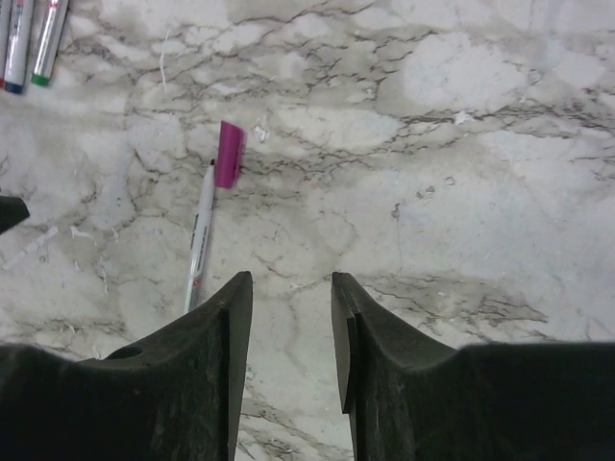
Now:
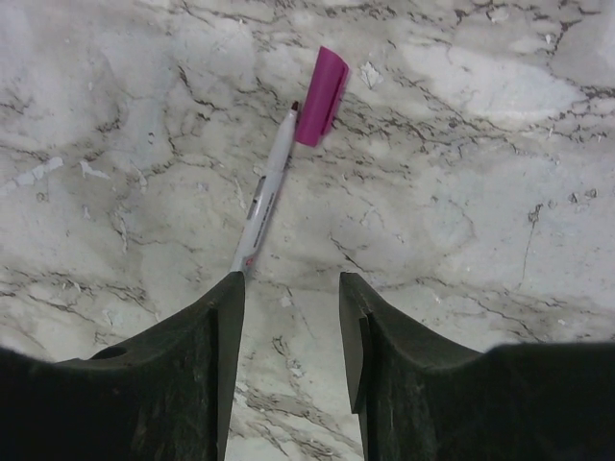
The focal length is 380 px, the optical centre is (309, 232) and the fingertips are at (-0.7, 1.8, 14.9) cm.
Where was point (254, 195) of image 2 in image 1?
[193, 230]
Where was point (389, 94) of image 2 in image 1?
[275, 144]
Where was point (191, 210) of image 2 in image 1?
[152, 251]
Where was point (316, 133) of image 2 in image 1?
[229, 179]
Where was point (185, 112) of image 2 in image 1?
[141, 179]
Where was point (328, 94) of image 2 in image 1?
[232, 151]
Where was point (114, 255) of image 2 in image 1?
[99, 297]
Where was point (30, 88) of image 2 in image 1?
[34, 180]
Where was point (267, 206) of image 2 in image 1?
[203, 236]
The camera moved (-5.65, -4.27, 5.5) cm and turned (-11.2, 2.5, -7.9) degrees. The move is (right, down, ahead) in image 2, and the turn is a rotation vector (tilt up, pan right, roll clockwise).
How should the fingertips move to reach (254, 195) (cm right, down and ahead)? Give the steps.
In image 1: (193, 230)
Lens distortion: small
With the camera's turn undone = (193, 230) rotated by (11.2, -2.5, 7.9) degrees = (178, 136)
Disparity in x = 178 - 254 = -76 px
Pixels from centre = 178 - 309 = -131 px
Depth = (focal length × move right - pixels from centre × move ahead) / disparity = (380 × (-5.65) - (-131) × 5.5) / (-76) = (-2147 - (-720.5)) / (-76) = -1426.5 / (-76) = 18.8 cm
Right of the camera = (x - centre x) × depth / focal length = (254 - 309) × 18.8 / 380 = -2.7 cm
Down from the camera = (y - centre y) × depth / focal length = (195 - 232) × 18.8 / 380 = -1.8 cm
Offset = (right, down, depth) - fingertips = (-2.7, -1.8, 18.8) - (-0.7, 1.8, 14.9) = (-2.0, -3.6, 3.9) cm
Between the fingers? no
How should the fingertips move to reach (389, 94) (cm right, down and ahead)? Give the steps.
In image 1: (275, 144)
Lens distortion: small
With the camera's turn undone = (275, 144) rotated by (11.2, -2.5, 7.9) degrees = (274, 55)
Disparity in x = 274 - 389 = -115 px
Pixels from centre = 274 - 309 = -35 px
Depth = (focal length × move right - pixels from centre × move ahead) / disparity = (380 × (-5.65) - (-35) × 5.5) / (-115) = (-2147 - (-192.5)) / (-115) = -1954.5 / (-115) = 17.0 cm
Right of the camera = (x - centre x) × depth / focal length = (389 - 309) × 17.0 / 380 = 3.6 cm
Down from the camera = (y - centre y) × depth / focal length = (94 - 232) × 17.0 / 380 = -6.2 cm
Offset = (right, down, depth) - fingertips = (3.6, -6.2, 17.0) - (-0.7, 1.8, 14.9) = (4.3, -8.0, 2.1) cm
Between the fingers? no
